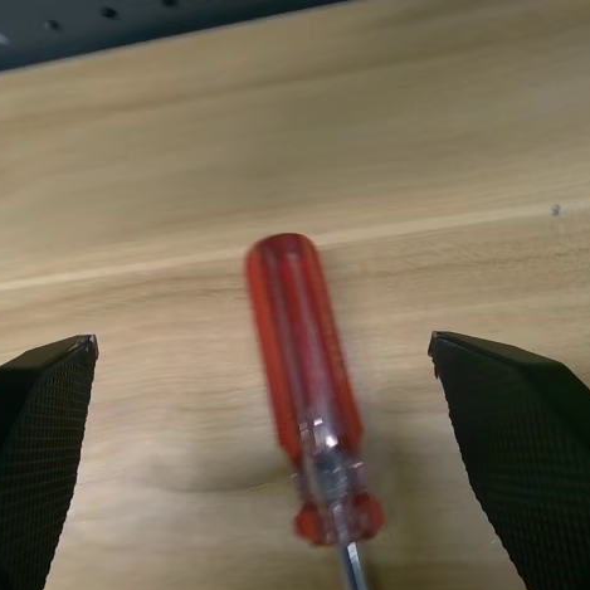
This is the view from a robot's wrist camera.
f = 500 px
Measured across, the screwdriver handle @ [310, 379] comes to 2.3 centimeters.
Based on the photo, the length of the screwdriver handle @ [310, 379] is estimated at 8.9 centimeters.
From where the picture was taken, the screwdriver handle @ [310, 379] is about 14.1 centimeters away.
